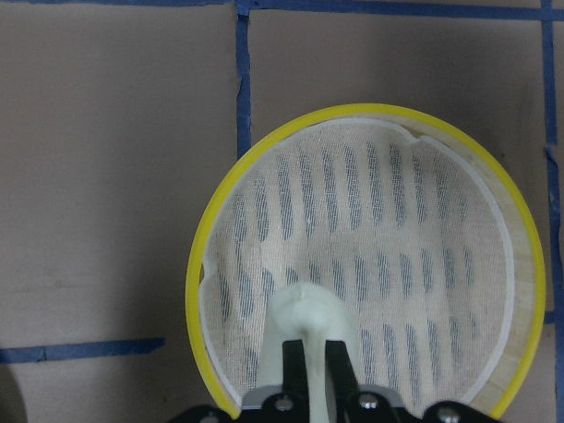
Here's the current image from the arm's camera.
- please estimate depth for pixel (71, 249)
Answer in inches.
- 11.3 inches
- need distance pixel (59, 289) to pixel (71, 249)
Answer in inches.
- 1.1 inches
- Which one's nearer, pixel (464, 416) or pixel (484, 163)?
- pixel (464, 416)
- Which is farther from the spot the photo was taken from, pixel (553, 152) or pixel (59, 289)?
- pixel (553, 152)
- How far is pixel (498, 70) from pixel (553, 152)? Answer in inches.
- 3.1 inches
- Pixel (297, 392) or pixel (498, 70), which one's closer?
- pixel (297, 392)
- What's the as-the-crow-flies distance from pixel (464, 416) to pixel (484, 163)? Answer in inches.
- 7.7 inches
